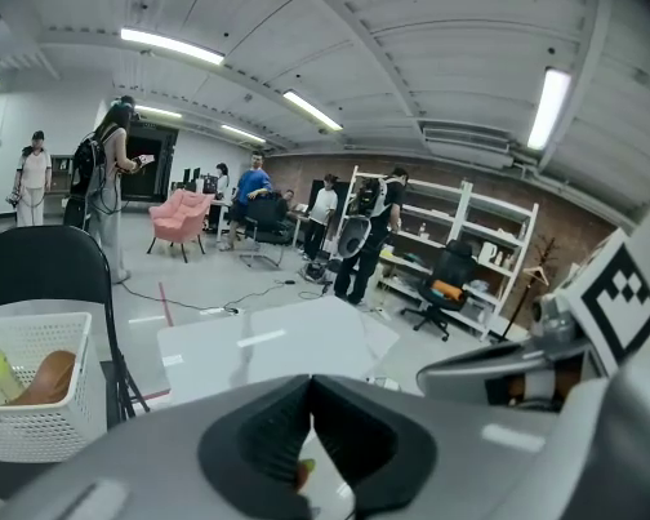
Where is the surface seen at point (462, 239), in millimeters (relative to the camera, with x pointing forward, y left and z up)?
(2894, -2265, 373)

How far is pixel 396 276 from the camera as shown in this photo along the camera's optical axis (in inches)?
129.35

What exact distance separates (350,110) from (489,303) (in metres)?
3.80

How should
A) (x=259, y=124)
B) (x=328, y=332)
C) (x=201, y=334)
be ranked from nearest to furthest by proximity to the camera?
1. (x=201, y=334)
2. (x=328, y=332)
3. (x=259, y=124)

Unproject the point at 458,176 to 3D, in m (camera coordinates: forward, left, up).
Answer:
(3.017, -2.369, 1.516)

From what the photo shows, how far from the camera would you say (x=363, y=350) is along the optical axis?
76.6 cm

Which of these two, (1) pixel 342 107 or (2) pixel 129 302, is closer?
(2) pixel 129 302

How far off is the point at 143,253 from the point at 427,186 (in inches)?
162.85

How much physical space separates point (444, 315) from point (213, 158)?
664.2 cm

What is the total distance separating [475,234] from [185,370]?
3738 mm

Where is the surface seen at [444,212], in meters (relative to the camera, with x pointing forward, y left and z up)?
(3.131, -2.080, 0.856)

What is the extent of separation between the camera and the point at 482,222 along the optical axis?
2717 millimetres

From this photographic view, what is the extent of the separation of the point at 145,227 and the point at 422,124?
5097mm

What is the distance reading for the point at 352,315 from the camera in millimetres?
1048

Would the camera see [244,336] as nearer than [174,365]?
No

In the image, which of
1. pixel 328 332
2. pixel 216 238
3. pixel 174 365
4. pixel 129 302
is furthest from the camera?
pixel 216 238

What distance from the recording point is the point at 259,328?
2.308ft

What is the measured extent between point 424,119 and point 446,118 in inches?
12.67

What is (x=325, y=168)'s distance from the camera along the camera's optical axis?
15.695 ft

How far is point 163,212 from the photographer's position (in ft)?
6.53

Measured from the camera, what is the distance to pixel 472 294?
7.985 ft

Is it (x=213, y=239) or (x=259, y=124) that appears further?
(x=259, y=124)

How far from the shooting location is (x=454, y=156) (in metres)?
2.88
